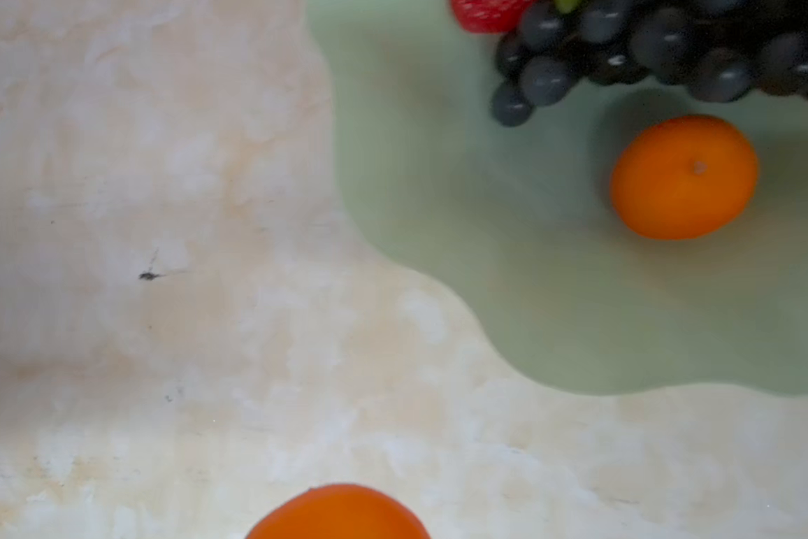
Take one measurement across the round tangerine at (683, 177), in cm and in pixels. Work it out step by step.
True size ≈ 4.0 cm
Edge pixels: (662, 122), (705, 233)
Size in the image = √((705 - 662)² + (233 - 122)²) = 119 px
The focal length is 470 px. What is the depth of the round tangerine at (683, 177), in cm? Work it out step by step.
Depth = focal length · true size / size in the image = 470 · 4.0 / 119 = 15.8 cm
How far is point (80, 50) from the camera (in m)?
0.252
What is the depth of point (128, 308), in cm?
24.2
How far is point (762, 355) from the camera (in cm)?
13.6
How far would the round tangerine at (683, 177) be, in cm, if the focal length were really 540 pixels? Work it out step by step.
Depth = focal length · true size / size in the image = 540 · 4.0 / 119 = 18.2 cm
